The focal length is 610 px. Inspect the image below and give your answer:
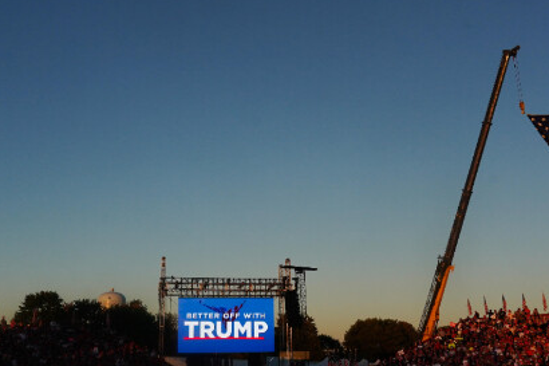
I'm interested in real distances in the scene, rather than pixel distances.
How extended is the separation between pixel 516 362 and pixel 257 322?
16062 mm

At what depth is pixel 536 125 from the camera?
19677 mm

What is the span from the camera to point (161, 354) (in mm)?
42563

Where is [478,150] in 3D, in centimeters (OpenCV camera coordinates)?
(1487, -232, 4520)

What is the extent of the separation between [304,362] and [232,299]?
17.5 meters

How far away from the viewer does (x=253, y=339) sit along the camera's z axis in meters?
40.4

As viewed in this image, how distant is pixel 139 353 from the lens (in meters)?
44.5

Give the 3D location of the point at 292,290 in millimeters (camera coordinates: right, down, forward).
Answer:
(1228, 7447, 42170)

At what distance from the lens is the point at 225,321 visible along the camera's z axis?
40.5 m

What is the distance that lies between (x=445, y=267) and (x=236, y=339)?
16339mm

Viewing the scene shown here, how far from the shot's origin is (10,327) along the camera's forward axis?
125 feet

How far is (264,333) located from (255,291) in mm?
2844

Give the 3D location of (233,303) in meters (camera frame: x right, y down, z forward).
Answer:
(-2.77, 8.12, 40.71)

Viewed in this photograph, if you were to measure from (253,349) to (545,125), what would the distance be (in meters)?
26.5

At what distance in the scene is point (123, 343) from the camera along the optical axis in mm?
44321

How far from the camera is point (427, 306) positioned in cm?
4620

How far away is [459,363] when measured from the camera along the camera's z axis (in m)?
34.7
